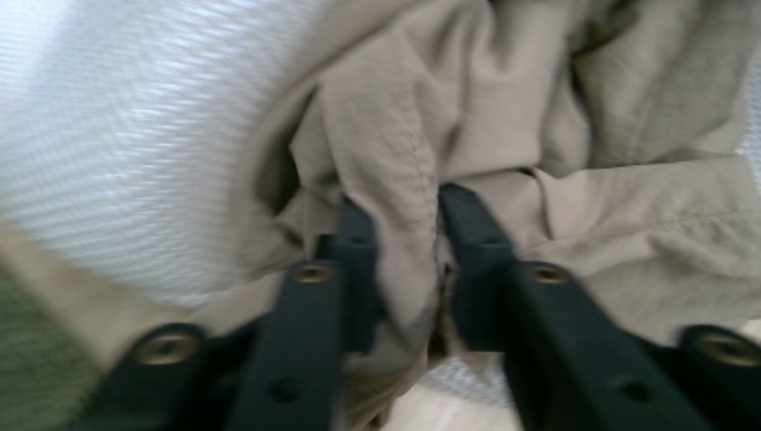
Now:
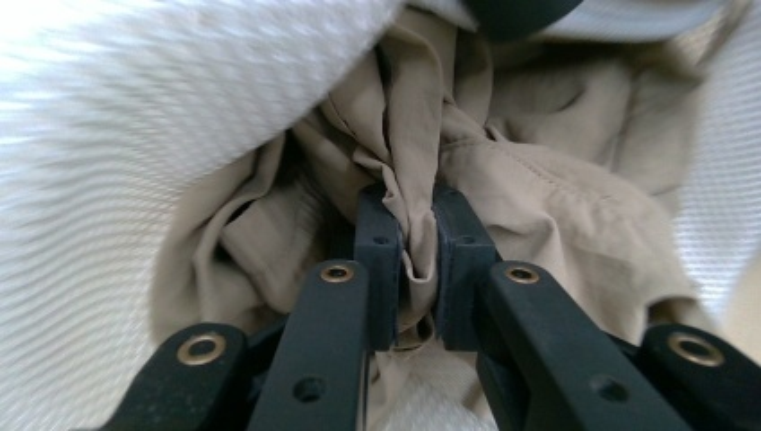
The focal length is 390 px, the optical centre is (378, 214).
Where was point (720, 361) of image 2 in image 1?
on the gripper
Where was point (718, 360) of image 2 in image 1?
on the gripper
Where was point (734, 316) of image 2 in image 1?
out of view
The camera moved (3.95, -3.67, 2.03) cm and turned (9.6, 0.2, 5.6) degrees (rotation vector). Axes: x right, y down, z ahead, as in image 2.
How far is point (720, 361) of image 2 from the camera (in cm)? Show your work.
Same point in image 1: it moves with the camera, so can't triangulate
Depth by eye ≈ 5.4 cm
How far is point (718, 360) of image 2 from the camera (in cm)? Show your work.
Same point in image 1: it moves with the camera, so can't triangulate
Depth by eye ≈ 5.4 cm
